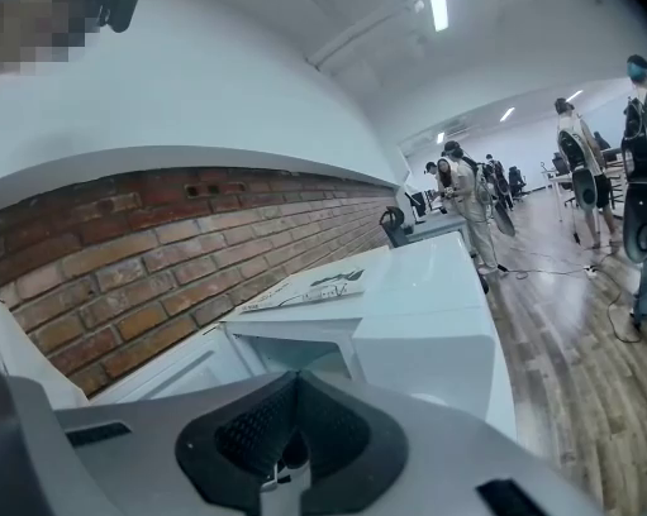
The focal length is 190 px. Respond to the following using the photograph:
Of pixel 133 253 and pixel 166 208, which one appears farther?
pixel 166 208

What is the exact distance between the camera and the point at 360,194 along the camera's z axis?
1.712 meters

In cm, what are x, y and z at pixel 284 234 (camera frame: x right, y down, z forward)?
(-16.0, -9.8, 77.7)

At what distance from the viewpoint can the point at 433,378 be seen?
108 mm

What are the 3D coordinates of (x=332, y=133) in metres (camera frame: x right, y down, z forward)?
(0.071, -0.828, 1.177)

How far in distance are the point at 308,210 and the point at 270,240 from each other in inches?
13.28

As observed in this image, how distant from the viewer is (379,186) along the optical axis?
2.434 meters

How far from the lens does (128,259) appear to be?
320 mm

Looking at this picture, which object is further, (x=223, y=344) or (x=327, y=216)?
(x=327, y=216)

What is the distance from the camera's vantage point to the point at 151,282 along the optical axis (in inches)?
13.86

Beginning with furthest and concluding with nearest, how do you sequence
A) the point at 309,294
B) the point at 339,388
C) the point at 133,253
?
the point at 133,253 → the point at 309,294 → the point at 339,388

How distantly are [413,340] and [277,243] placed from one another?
2.208 feet

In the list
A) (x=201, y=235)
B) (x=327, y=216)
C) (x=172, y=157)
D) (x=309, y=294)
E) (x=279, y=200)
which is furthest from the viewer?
(x=327, y=216)

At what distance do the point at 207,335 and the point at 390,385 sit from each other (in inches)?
14.15

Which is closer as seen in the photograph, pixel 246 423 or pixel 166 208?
pixel 246 423

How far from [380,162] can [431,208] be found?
191.8 centimetres

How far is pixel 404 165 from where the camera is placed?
289.6cm

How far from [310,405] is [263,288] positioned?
1.875 ft

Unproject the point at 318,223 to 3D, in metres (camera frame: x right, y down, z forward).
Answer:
(-0.025, -0.185, 1.013)

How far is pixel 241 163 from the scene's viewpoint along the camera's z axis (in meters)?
0.607

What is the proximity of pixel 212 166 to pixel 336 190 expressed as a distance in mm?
910

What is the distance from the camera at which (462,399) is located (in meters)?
0.100

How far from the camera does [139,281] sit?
0.330m
